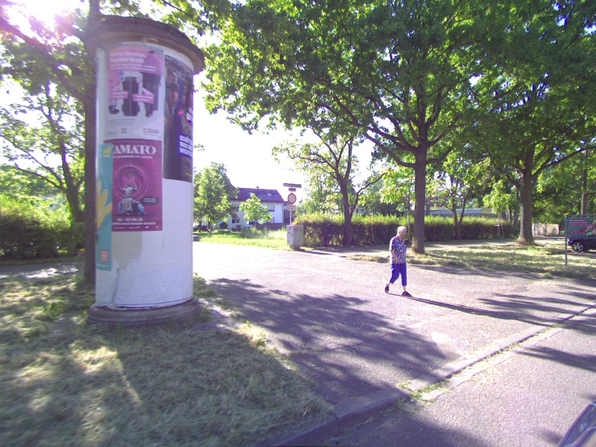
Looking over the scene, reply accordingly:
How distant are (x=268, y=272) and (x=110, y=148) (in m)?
6.46

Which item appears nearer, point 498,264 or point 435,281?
point 435,281

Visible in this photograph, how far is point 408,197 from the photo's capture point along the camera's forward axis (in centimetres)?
2722

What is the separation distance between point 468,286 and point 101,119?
8438 millimetres

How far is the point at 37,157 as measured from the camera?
13.2 metres

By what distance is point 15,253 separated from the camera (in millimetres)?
13052

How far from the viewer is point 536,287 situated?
8.96 m

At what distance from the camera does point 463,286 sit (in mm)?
9025

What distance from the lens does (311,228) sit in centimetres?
2136

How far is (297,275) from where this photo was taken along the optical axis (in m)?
10.1

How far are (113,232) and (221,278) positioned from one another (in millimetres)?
4634

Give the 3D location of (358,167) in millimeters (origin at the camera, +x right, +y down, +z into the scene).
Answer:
(3533, -3147, 21550)

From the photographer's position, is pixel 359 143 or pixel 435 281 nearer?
pixel 435 281

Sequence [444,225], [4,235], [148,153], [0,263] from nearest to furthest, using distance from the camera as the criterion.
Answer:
[148,153]
[0,263]
[4,235]
[444,225]

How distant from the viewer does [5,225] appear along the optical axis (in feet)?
41.3

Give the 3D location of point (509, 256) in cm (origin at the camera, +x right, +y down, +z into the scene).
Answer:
(817, 123, 1414)

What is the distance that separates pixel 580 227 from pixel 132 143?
13352mm

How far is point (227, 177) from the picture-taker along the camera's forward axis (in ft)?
182

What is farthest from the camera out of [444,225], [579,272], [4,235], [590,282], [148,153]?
[444,225]

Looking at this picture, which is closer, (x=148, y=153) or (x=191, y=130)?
(x=148, y=153)

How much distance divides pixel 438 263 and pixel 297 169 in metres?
11.9

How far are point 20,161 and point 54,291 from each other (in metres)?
10.3

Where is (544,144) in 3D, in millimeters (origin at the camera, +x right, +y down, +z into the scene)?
(16947, -5193, 24979)
